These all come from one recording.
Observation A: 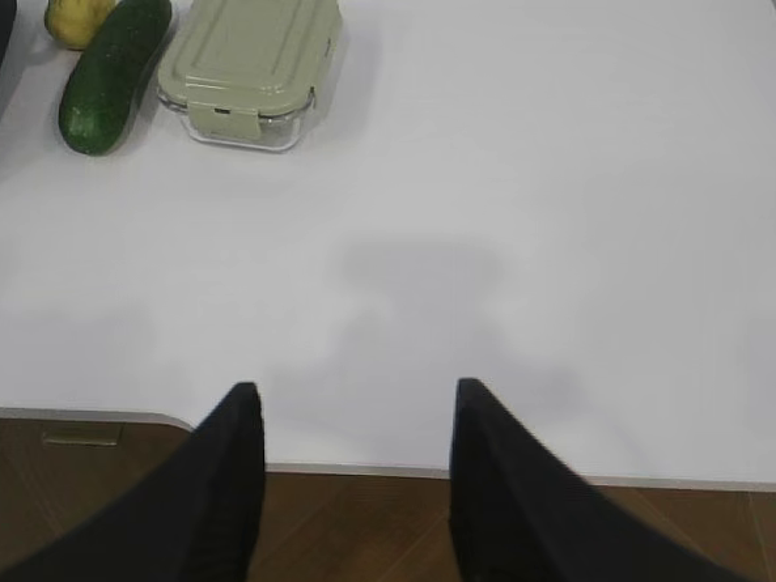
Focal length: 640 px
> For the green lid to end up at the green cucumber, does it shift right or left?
Left
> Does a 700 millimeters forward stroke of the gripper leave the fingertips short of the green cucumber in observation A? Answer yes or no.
No
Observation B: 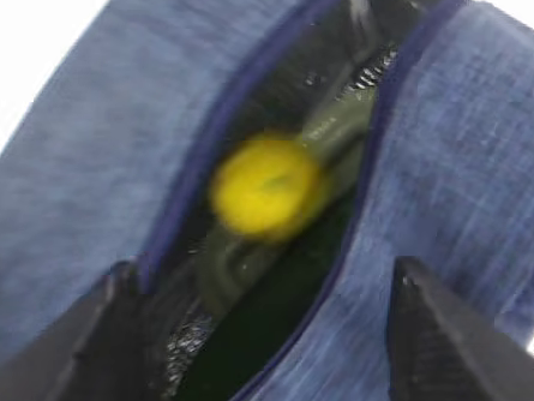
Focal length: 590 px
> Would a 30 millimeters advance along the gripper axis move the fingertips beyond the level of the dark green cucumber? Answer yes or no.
No
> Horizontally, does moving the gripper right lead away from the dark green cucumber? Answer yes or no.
No
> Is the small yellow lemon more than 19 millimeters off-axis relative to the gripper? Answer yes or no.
No
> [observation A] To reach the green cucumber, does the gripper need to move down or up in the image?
Up
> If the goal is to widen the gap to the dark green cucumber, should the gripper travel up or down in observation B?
Down
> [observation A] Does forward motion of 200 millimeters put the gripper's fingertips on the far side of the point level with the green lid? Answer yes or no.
No
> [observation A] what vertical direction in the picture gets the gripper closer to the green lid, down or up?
Up
